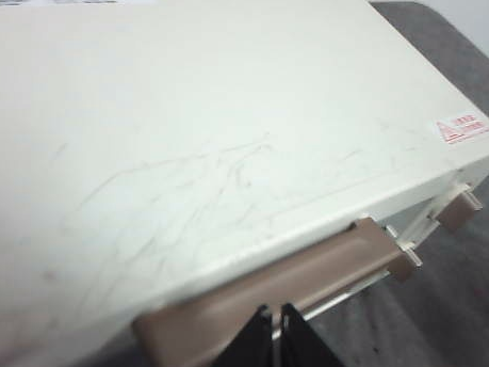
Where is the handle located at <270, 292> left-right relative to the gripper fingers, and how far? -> left by 3 millimetres
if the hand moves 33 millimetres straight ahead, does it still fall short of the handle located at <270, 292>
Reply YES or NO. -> YES
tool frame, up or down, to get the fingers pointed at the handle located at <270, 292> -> down
